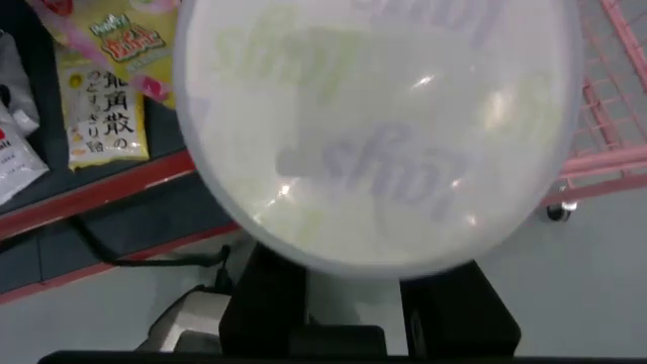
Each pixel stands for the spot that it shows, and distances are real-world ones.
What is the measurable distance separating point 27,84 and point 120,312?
0.726m

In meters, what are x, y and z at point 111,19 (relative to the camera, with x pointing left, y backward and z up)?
(0.231, -0.361, 0.181)

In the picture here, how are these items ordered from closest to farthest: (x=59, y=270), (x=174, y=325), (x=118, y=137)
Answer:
(x=118, y=137) → (x=174, y=325) → (x=59, y=270)

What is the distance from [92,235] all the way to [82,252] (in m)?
0.061

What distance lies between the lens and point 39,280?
0.994 m

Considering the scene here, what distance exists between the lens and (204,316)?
762 millimetres

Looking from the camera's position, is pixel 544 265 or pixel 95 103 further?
pixel 544 265

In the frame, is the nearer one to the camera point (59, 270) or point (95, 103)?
point (95, 103)

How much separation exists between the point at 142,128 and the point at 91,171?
0.374 ft

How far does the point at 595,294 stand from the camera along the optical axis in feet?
2.658

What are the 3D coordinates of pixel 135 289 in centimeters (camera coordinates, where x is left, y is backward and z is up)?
(56.2, -100.0, -32.3)

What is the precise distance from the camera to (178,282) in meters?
0.985

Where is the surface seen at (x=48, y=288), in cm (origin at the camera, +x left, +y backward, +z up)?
(85.1, -102.7, -32.7)

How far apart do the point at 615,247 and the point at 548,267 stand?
0.166 metres

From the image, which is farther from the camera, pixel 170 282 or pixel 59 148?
pixel 170 282

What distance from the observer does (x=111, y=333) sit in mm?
1002

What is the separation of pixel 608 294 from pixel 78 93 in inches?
47.23

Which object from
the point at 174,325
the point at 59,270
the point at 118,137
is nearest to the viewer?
the point at 118,137

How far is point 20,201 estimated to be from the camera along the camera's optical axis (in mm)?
542

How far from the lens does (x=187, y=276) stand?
98.3cm

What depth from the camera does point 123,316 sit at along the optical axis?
1.001 metres

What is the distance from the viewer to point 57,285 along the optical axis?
1016 millimetres

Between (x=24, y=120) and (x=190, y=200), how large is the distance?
44.5cm
